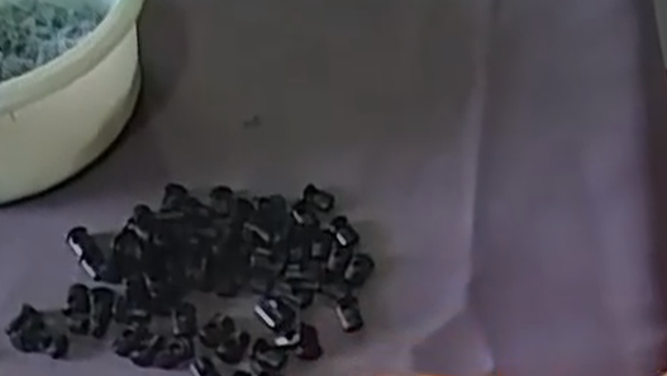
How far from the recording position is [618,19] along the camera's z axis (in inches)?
20.50

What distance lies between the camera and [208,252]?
433mm

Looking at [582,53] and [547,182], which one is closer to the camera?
[547,182]

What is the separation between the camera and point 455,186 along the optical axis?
0.46 meters

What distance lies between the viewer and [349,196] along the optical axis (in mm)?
455

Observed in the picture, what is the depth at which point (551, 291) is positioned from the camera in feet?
1.39

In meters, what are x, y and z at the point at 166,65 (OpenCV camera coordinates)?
(-0.085, -0.063, 0.512)

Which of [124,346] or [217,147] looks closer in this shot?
[124,346]

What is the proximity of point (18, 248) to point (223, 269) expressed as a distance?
91 mm

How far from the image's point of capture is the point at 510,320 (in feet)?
1.35

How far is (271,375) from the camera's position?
15.52 inches

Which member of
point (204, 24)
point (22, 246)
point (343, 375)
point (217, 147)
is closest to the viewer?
point (343, 375)

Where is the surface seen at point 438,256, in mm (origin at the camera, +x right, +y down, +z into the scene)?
(44, 29, 433)

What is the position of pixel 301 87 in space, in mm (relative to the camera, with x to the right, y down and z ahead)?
(-16, -50, 502)

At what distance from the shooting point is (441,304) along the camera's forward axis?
1.369ft

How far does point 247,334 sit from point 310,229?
58mm

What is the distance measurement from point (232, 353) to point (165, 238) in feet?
0.21

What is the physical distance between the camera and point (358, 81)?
50.3 centimetres

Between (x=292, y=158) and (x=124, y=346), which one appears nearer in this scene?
(x=124, y=346)

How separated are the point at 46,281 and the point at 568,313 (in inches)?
8.50

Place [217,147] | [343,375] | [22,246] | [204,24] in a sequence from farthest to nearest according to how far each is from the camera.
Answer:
1. [204,24]
2. [217,147]
3. [22,246]
4. [343,375]

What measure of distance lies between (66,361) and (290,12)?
0.22 meters

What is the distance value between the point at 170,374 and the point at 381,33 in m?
0.22
